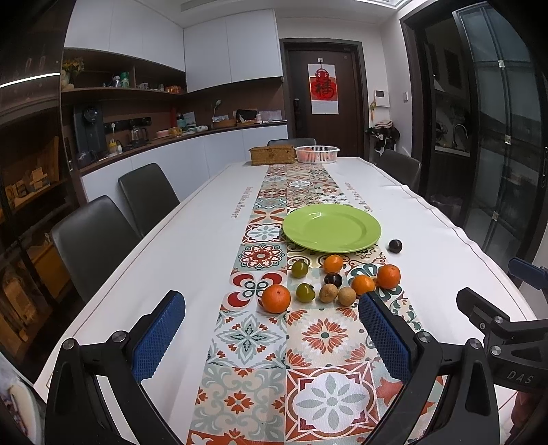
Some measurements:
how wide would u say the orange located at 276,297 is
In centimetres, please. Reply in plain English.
Side to side, the width of the orange located at 276,297 is about 3.9 centimetres.

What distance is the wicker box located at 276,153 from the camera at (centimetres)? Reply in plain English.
The wicker box located at 276,153 is at a depth of 115.1 centimetres.

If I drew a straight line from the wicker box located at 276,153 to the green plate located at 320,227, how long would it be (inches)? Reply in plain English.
The wicker box located at 276,153 and the green plate located at 320,227 are 32.0 inches apart.

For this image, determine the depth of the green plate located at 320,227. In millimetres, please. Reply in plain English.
Along the camera's viewing axis, the green plate located at 320,227 is 473 millimetres out.

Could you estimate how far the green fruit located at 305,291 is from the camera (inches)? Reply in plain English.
The distance from the camera to the green fruit located at 305,291 is 11.3 inches.

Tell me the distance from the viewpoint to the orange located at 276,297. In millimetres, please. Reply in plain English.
From the lens, the orange located at 276,297 is about 273 millimetres away.

